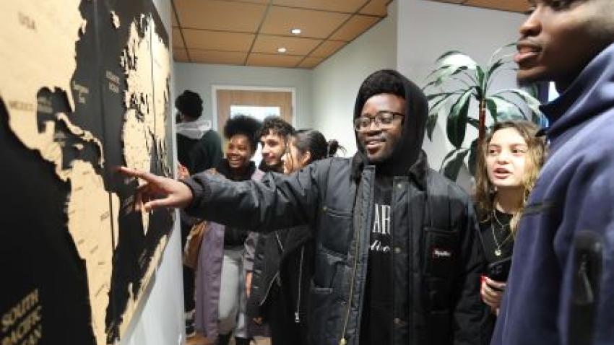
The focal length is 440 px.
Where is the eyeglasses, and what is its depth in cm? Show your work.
Position in the image: (377, 120)
Opposite edges: (354, 125), (404, 115)
Size in the image = √((404 - 354)² + (125 - 115)²) = 51 px
Real size ≈ 14.5 cm
Depth = focal length · real size / size in the image = 440 · 14.5 / 51 = 125.1 cm
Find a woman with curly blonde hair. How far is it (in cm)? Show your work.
Position in the image: (503, 195)
Opposite edges: (493, 312), (515, 122)
Size in the image = √((515 - 493)² + (312 - 122)²) = 191 px
Real size ≈ 66.3 cm
Depth = focal length · real size / size in the image = 440 · 66.3 / 191 = 152.7 cm
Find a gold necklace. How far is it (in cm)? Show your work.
Position in the image: (495, 236)
Opposite edges: (493, 208), (500, 255)
Size in the image = √((500 - 493)² + (255 - 208)²) = 48 px
Real size ≈ 15.6 cm
Depth = focal length · real size / size in the image = 440 · 15.6 / 48 = 143.0 cm
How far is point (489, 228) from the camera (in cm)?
152.9
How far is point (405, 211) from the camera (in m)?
1.19
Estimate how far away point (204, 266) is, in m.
2.09
